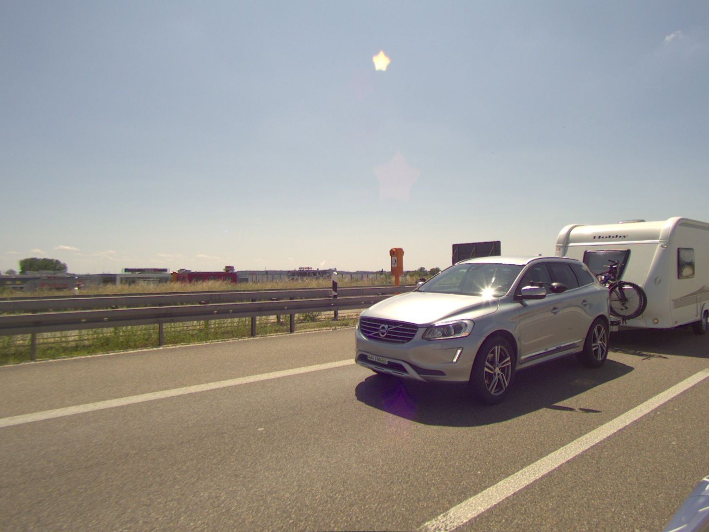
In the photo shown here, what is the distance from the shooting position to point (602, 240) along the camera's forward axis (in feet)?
30.8

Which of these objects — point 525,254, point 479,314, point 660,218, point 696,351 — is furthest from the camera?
point 660,218

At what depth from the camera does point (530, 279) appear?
216 inches

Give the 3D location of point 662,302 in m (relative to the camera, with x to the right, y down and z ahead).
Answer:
(5.73, 0.65, 8.07)

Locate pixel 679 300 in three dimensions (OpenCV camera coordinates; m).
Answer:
(6.25, 0.64, 8.33)

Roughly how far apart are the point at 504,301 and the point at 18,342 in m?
8.21

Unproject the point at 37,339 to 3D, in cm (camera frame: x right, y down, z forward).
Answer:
(-563, 126, 795)

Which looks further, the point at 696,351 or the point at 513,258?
the point at 696,351

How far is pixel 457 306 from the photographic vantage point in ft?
16.8

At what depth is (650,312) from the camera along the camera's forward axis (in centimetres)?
822

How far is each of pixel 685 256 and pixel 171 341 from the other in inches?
423

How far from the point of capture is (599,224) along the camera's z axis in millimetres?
9820

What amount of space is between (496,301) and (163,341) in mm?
7163

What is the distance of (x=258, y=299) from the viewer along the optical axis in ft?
37.0

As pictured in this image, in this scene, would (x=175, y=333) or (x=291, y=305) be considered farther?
(x=291, y=305)

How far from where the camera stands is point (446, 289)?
6.29 m

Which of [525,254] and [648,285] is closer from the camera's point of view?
[525,254]

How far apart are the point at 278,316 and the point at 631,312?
312 inches

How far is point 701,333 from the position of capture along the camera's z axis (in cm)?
945

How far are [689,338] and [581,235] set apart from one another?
2.88 m

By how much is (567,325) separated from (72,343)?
8731mm

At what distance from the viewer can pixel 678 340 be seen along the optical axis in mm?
8559

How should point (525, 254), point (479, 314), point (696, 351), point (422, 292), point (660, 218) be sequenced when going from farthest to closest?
point (660, 218)
point (696, 351)
point (525, 254)
point (422, 292)
point (479, 314)
